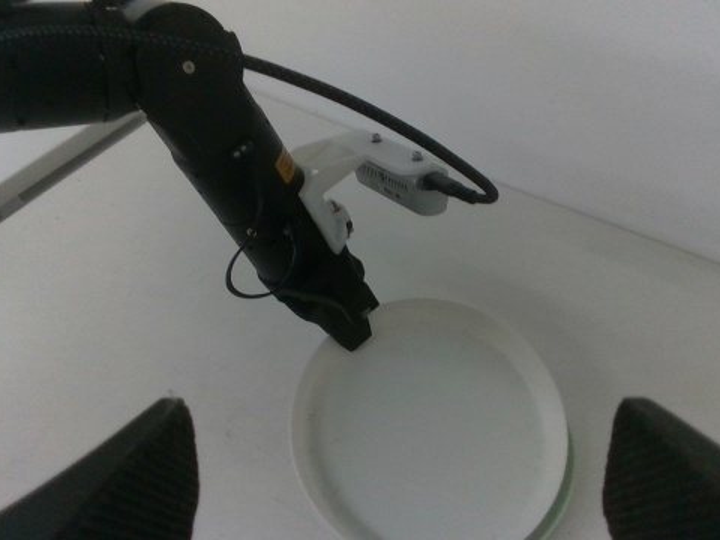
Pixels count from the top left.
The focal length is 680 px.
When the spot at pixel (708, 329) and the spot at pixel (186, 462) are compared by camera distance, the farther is the spot at pixel (708, 329).
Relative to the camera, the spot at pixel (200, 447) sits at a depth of 20.2in.
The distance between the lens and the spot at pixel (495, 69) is 23.5in.
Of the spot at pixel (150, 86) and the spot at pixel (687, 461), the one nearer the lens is the spot at pixel (687, 461).
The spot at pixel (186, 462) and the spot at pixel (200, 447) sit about 16.7in from each other.
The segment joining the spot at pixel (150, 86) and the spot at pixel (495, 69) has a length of 14.4in.
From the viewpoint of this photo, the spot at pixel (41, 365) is 22.9in away.
